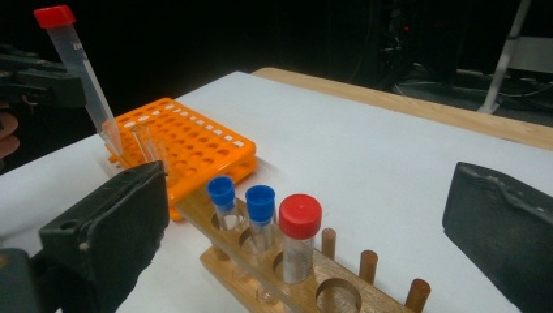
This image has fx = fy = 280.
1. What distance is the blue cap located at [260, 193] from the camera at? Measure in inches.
I'd estimate 6.2 inches.
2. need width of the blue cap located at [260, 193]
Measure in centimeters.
Around 1.5 centimeters, I'd say.
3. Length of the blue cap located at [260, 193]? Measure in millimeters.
Maybe 21 millimeters.
